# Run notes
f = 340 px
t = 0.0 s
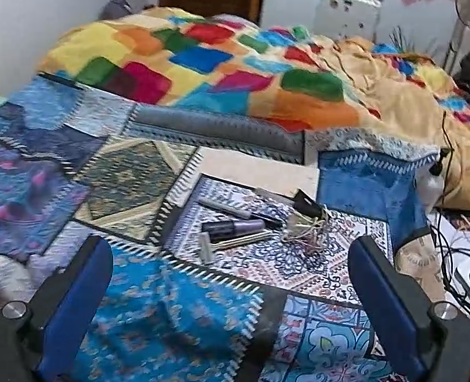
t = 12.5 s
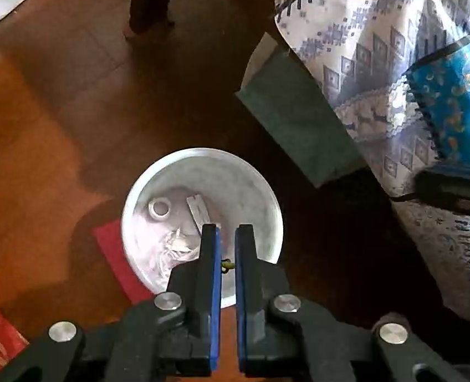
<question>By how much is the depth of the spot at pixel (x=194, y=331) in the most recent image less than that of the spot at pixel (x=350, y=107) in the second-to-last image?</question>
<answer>630 mm</answer>
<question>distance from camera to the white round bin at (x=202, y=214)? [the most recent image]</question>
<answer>553 mm</answer>
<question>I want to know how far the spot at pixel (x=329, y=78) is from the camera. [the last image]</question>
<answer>273 mm</answer>
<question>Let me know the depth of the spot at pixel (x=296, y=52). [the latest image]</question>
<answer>256 mm</answer>
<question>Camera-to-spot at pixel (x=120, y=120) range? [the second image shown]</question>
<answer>564 mm</answer>
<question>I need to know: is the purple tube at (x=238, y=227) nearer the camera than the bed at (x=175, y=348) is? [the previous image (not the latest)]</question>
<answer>no</answer>
